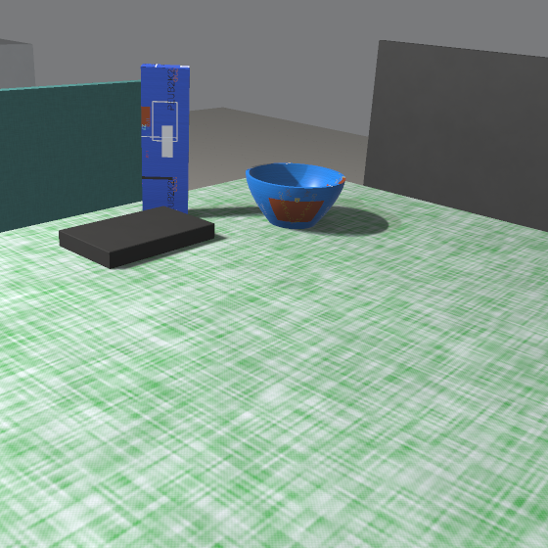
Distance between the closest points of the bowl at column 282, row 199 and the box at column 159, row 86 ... 3.0 inches
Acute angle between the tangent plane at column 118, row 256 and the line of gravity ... 0 degrees
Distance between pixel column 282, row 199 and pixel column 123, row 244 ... 8.5 inches
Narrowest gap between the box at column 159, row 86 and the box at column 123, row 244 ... 0.3 inches
